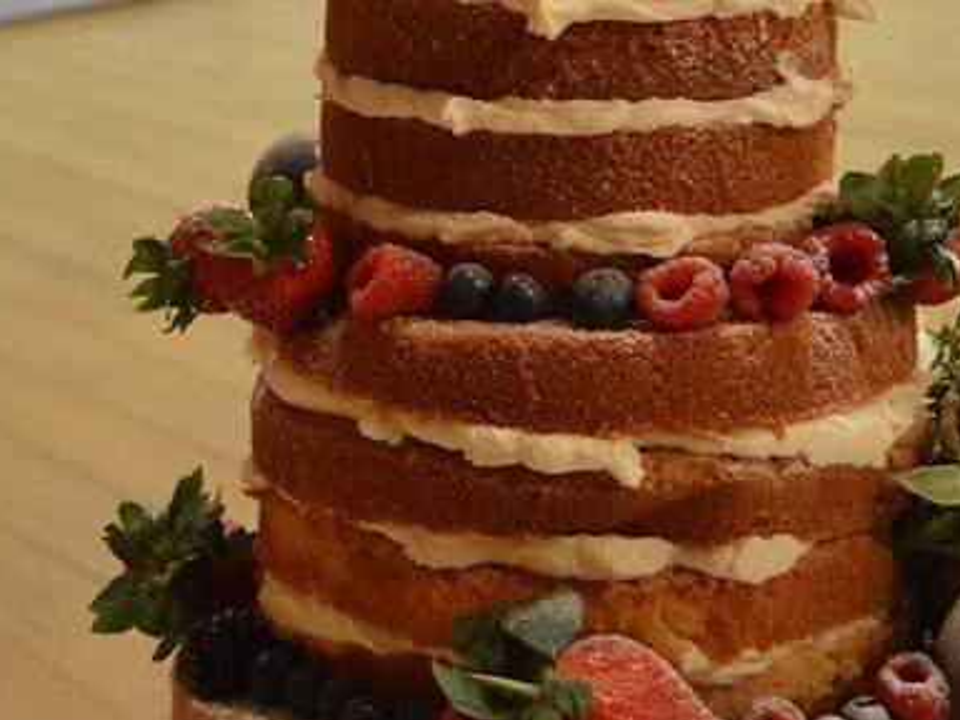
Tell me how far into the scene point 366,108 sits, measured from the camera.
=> 1.23 m or so.
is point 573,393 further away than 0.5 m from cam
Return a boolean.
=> true
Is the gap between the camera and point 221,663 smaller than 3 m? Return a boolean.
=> true
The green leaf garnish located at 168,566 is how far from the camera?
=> Depth: 1.34 m.
